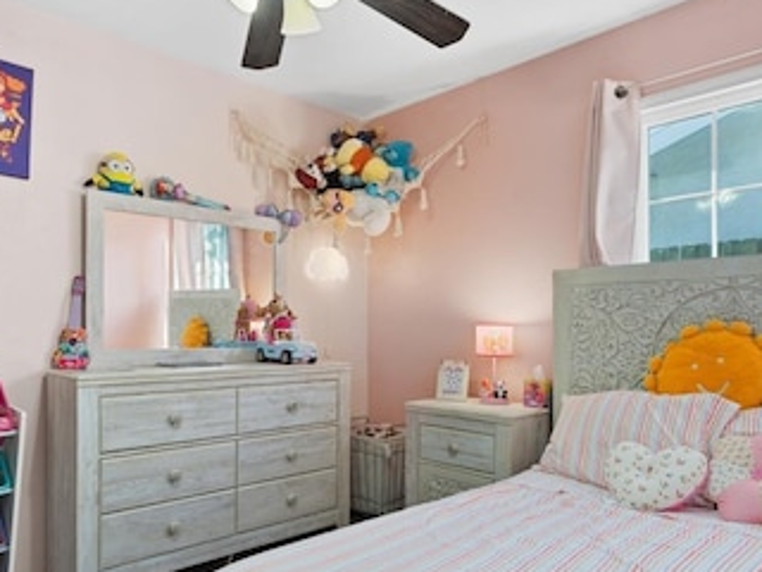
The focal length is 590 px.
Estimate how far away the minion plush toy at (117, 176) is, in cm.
276.0
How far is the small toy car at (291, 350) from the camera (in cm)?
319.7
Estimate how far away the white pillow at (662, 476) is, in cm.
191.4
